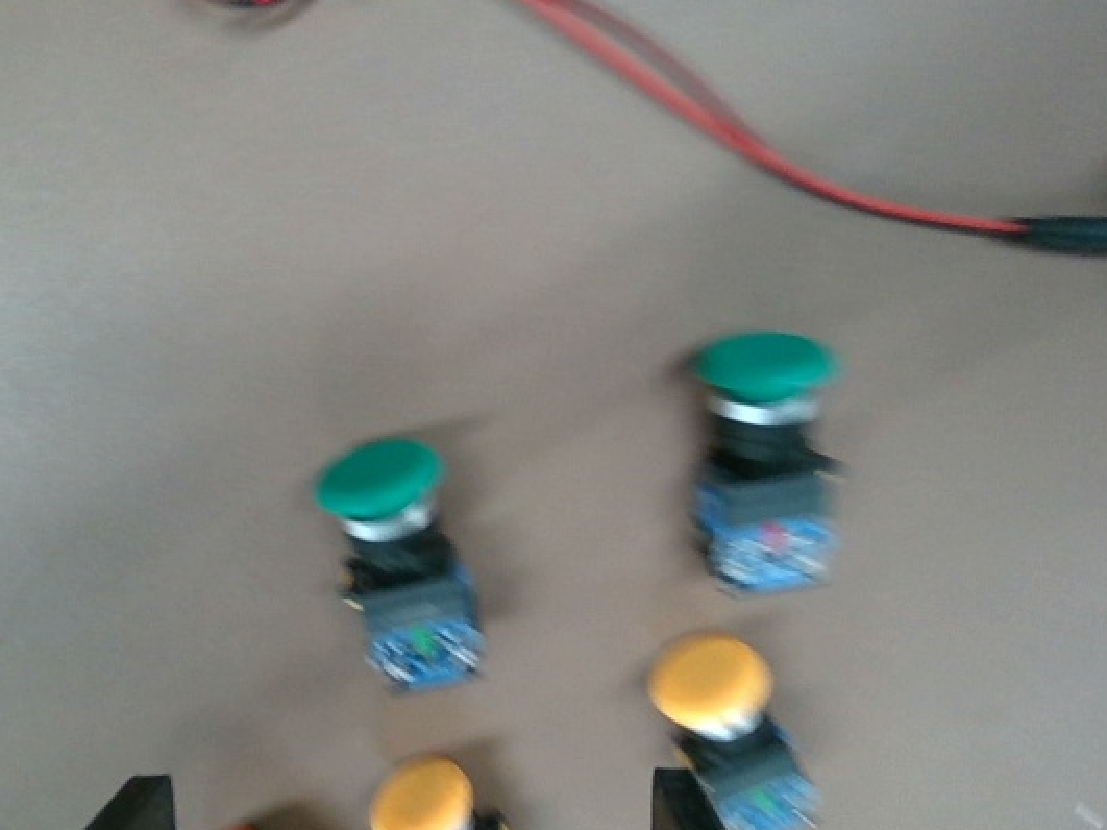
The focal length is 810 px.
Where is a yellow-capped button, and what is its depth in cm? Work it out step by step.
Location: (424, 803)
Edges: (372, 825), (472, 787)
Apparent size = √((472 − 372)² + (825 − 787)²) = 107 px
Real size ≈ 3.9 cm
Depth = focal length × real size ÷ apparent size = 810 × 3.9 ÷ 107 = 29.5 cm
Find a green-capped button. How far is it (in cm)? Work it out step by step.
Location: (376, 480)
Edges: (323, 507), (435, 451)
Apparent size = √((435 − 323)² + (507 − 451)²) = 125 px
Real size ≈ 3.7 cm
Depth = focal length × real size ÷ apparent size = 810 × 3.7 ÷ 125 = 24.0 cm
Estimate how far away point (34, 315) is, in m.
0.24
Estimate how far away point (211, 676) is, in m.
0.29
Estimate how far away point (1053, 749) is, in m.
0.33
